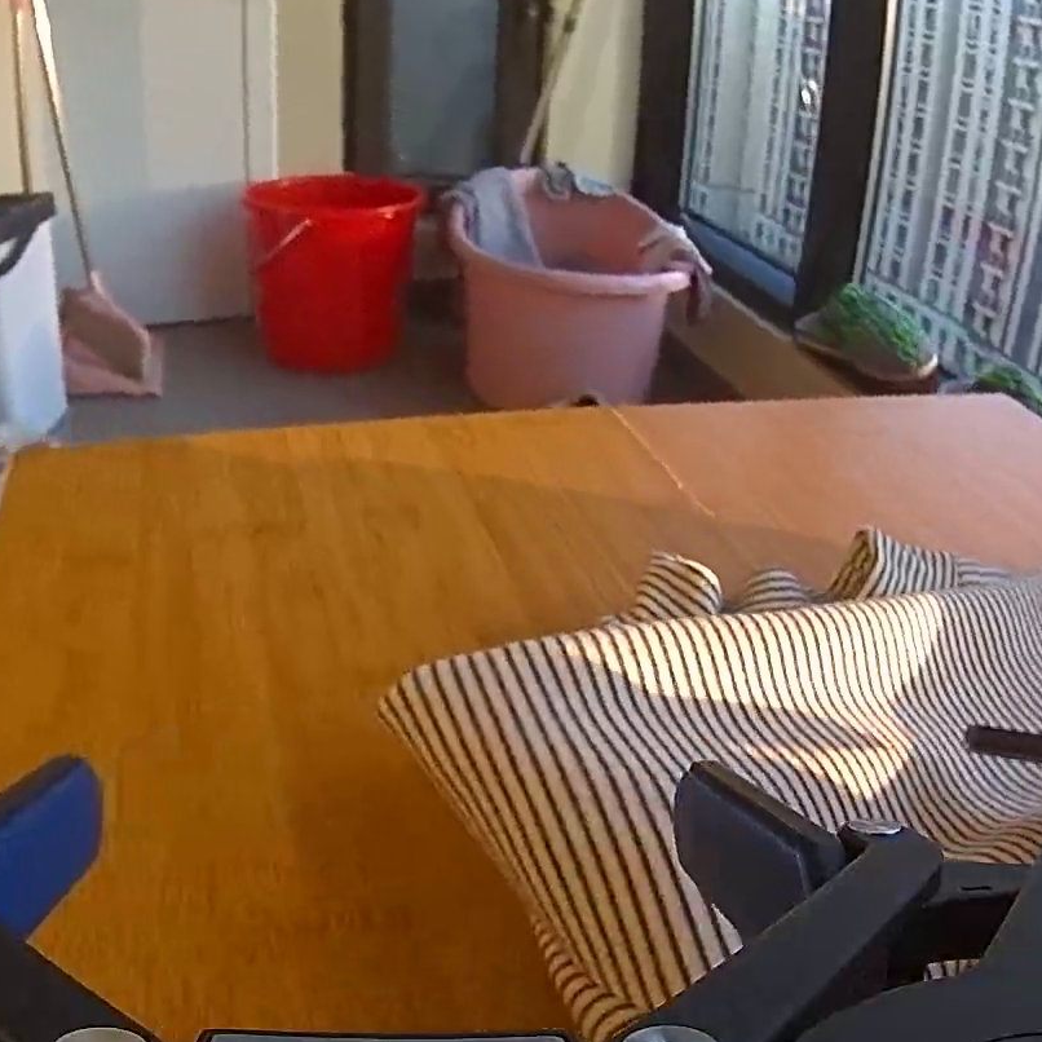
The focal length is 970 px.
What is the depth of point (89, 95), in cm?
166.7
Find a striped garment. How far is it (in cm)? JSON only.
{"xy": [831, 718], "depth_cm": 19.5}
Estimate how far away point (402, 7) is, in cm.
173.0
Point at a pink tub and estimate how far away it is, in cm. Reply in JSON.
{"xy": [561, 304], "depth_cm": 145.1}
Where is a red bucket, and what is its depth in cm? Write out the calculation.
Location: (334, 273)
Opposite edges: (250, 278), (414, 269)
Span in pixels = sqrt((414 - 250)**2 + (278 - 269)**2) = 164 px
True span ~ 29.4 cm
Depth = focal length * true span / span in pixels = 970 * 29.4 / 164 = 173.9 cm
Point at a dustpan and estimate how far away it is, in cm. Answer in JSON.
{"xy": [110, 343], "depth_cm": 166.5}
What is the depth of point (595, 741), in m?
0.19
